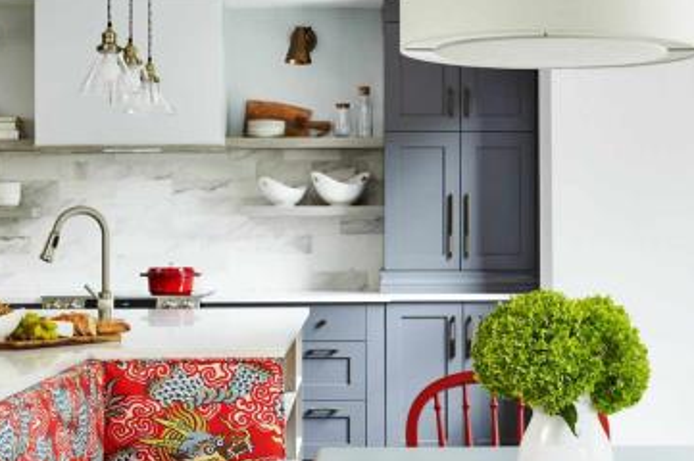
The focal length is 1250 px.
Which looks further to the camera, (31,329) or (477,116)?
(477,116)

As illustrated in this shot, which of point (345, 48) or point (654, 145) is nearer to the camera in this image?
point (654, 145)

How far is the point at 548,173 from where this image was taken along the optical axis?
182 inches

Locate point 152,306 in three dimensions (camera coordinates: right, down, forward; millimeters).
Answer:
(-993, 390, 6412)

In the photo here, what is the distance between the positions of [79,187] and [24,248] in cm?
47

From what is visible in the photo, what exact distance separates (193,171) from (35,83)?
0.96 m

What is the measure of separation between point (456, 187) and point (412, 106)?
1.57ft

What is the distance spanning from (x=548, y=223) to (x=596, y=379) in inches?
109

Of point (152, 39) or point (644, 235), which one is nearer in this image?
point (644, 235)

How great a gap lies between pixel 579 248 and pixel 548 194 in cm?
46

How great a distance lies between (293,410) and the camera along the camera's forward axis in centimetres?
468

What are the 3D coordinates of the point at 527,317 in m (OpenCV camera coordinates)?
(0.29, 0.14, 2.01)

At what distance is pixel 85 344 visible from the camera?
3.67 meters

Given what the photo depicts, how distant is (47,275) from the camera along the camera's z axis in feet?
23.1

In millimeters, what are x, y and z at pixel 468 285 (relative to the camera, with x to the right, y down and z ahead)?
(628, 284, 6445)

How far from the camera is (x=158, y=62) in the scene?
662 cm

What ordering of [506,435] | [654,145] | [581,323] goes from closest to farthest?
[581,323] → [654,145] → [506,435]

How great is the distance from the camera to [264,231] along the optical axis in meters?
6.96

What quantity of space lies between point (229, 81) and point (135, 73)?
2.67m

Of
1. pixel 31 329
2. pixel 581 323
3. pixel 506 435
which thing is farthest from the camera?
pixel 506 435

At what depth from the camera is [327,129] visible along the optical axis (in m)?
6.90

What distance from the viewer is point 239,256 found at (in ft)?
22.8

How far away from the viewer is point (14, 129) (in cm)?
679
